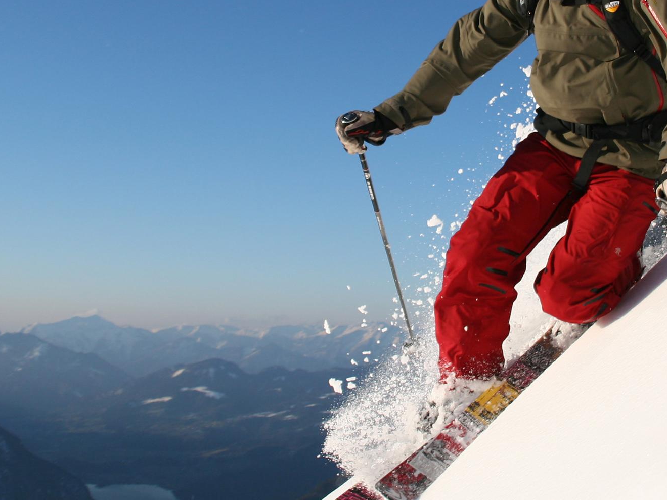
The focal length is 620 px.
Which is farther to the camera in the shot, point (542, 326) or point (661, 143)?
point (542, 326)

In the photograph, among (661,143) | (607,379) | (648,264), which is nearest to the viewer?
(607,379)

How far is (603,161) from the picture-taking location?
3565 millimetres

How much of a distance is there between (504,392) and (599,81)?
1.95 m

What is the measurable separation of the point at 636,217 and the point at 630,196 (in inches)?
5.3

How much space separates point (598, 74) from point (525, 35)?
89cm

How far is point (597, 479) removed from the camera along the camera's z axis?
1887 mm

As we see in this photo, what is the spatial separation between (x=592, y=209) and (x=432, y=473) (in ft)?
5.67

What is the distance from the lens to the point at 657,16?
292cm

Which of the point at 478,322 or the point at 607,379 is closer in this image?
the point at 607,379

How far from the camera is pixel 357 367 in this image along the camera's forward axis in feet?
15.1

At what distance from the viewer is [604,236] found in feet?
11.1

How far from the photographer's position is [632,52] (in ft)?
10.7

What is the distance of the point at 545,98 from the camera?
146 inches

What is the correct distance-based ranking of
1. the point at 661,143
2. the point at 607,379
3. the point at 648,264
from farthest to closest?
the point at 648,264, the point at 661,143, the point at 607,379

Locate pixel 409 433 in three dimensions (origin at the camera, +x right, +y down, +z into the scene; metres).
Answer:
(0.50, 1.13, 3.91)

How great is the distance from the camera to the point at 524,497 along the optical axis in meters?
2.14

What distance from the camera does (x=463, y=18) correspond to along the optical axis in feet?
14.0

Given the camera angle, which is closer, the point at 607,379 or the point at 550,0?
the point at 607,379

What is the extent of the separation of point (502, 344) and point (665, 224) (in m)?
1.55

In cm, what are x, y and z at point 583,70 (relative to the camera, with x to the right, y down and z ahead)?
(150, -107, 344)

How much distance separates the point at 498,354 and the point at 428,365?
55.6 inches

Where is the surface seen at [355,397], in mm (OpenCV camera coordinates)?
(214, 1213, 5253)
